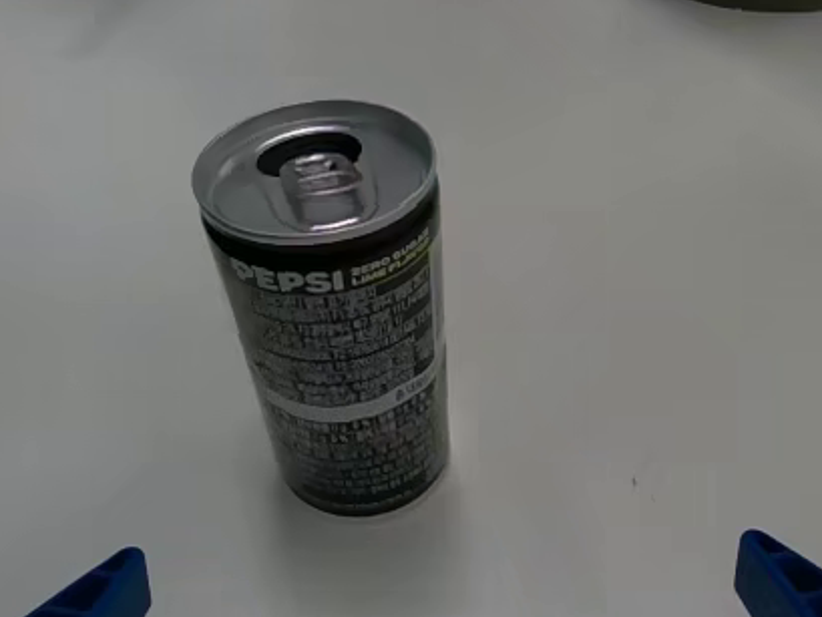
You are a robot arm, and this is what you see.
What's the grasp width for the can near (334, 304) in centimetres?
4.7 centimetres
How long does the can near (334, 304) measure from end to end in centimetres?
10.9 centimetres
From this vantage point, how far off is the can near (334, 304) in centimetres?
16.3 centimetres
